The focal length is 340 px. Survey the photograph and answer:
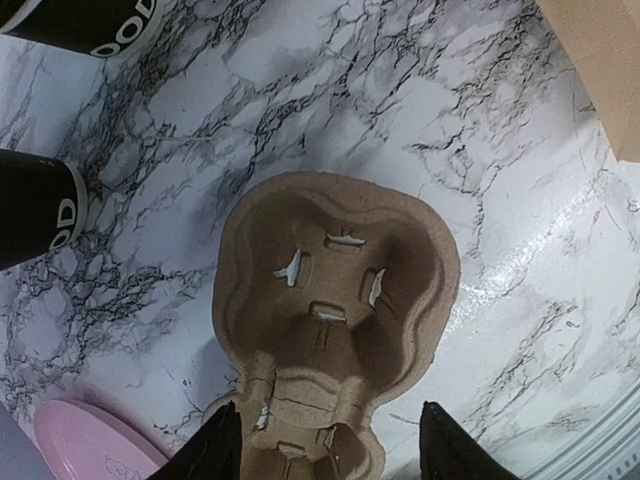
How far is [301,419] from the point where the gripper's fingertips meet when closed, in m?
0.072

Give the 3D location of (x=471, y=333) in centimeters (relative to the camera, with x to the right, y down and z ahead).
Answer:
(8.5, 5.1, 18.2)

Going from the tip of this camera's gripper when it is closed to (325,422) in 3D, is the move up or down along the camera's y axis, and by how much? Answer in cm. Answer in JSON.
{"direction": "down", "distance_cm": 3.5}

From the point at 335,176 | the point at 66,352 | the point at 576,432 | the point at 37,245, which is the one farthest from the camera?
the point at 66,352

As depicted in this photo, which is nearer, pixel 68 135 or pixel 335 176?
pixel 335 176

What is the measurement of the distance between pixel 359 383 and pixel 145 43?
0.242 meters

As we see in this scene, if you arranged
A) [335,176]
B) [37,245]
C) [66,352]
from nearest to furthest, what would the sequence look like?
[335,176]
[37,245]
[66,352]

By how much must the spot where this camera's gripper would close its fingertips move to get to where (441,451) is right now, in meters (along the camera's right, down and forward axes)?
(0.027, -0.003, -0.024)

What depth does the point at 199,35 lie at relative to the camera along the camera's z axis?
0.557ft

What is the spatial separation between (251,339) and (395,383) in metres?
0.073

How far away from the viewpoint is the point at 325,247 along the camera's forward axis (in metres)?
0.181

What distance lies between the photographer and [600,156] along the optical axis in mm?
156

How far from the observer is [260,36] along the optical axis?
167mm

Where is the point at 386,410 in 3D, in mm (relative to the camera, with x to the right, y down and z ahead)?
(38, 104, 196)

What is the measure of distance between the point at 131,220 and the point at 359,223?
15.0 cm

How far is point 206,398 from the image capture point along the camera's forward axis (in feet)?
0.688

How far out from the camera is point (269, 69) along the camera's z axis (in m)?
0.170

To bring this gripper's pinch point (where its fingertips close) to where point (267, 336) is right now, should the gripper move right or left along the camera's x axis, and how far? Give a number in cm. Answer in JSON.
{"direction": "left", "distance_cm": 3.2}

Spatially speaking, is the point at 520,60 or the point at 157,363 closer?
the point at 520,60

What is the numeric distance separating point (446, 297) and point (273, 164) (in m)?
0.112

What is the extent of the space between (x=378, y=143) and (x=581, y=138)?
0.127 metres

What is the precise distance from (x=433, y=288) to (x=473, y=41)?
0.140 meters

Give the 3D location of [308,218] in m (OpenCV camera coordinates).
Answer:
(-0.009, -0.015, 0.178)

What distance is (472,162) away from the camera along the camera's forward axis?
167mm

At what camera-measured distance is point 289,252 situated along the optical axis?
0.578 feet

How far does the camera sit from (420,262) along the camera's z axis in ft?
0.484

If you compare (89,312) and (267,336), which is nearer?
(267,336)
